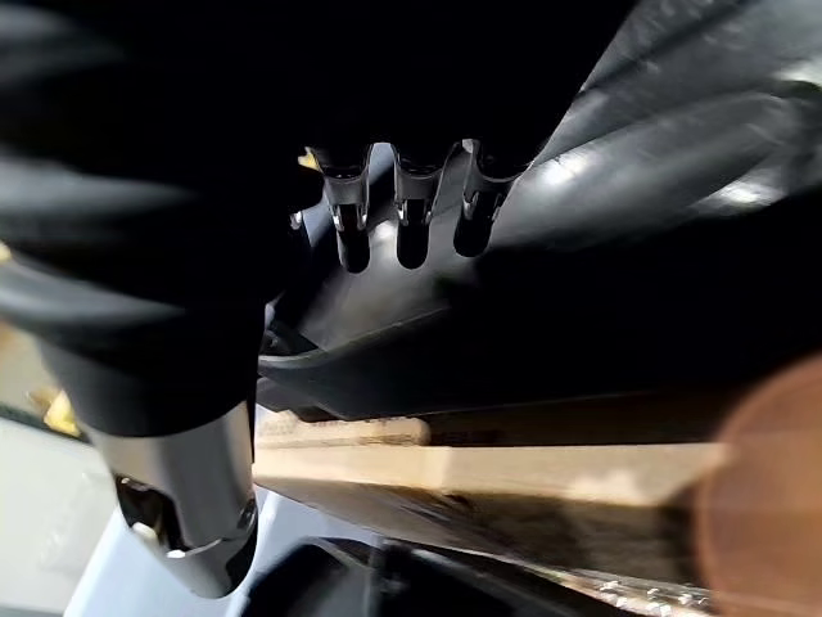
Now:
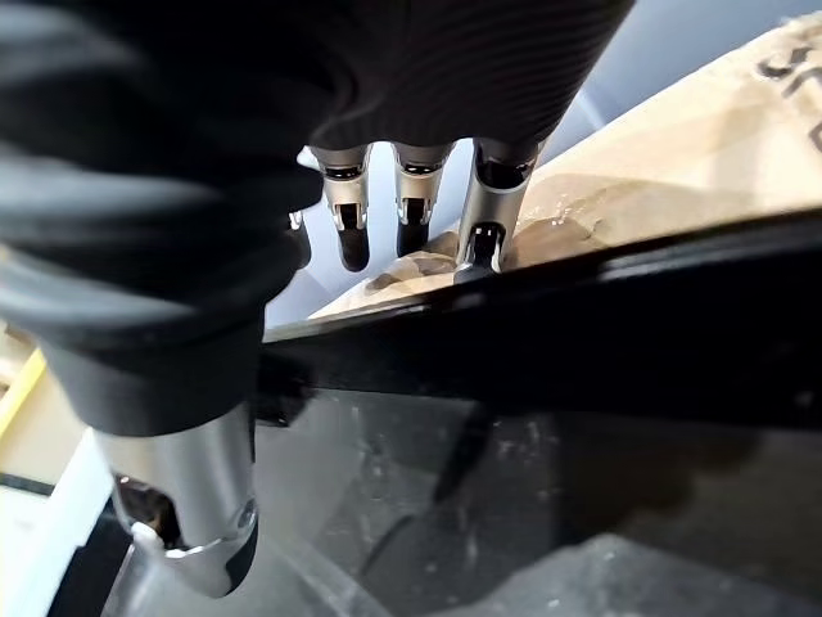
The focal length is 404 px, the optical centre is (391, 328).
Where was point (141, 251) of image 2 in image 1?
on the gripper
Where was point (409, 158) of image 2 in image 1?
on the gripper
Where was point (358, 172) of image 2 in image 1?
on the gripper
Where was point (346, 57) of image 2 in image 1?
on the gripper
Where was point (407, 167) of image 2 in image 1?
on the gripper
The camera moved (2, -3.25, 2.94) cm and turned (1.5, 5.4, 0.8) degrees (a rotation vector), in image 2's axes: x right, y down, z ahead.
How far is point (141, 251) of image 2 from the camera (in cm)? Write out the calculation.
Same point in image 1: it moves with the camera, so can't triangulate
Estimated depth ≈ 4.9 cm
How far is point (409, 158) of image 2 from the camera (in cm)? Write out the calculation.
Same point in image 1: it moves with the camera, so can't triangulate
Estimated depth ≈ 13.2 cm
